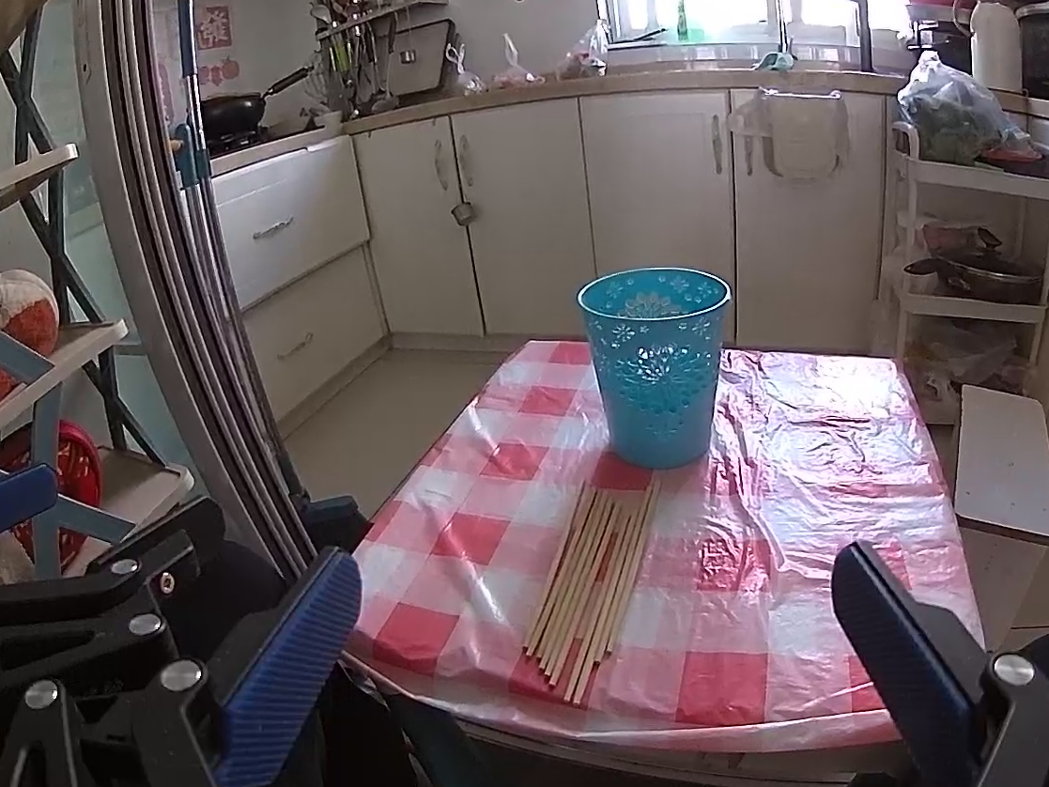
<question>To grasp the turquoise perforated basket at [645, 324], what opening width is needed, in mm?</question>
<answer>112</answer>
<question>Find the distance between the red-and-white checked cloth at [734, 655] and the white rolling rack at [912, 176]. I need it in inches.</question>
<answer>42.8</answer>
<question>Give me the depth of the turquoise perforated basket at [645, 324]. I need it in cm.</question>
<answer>47.1</answer>
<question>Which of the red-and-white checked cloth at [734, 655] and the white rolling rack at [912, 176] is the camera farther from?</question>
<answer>white rolling rack</answer>
